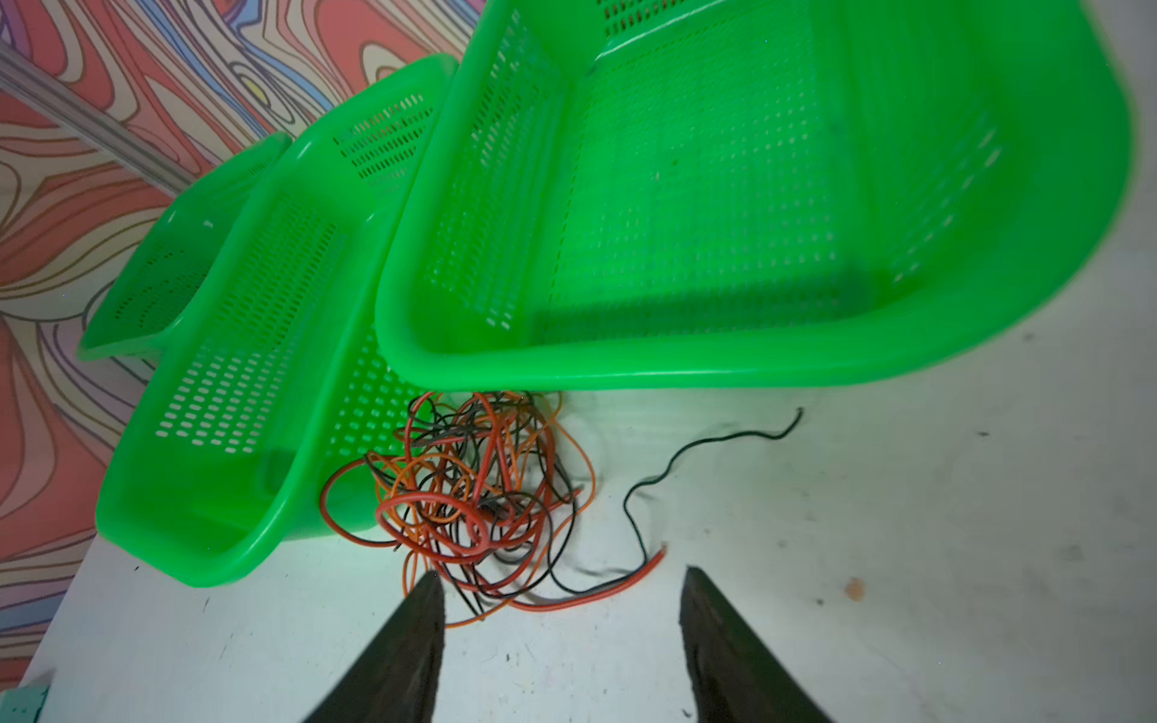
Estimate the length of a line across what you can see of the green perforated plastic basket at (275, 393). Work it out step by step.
True span ≈ 35.0 cm
Opposite edges: (186, 582), (453, 59)
Span in pixels = √((453 − 186)² + (582 − 59)²) = 587 px
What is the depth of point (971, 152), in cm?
12.8
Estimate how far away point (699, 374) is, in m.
0.120
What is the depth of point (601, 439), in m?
0.230
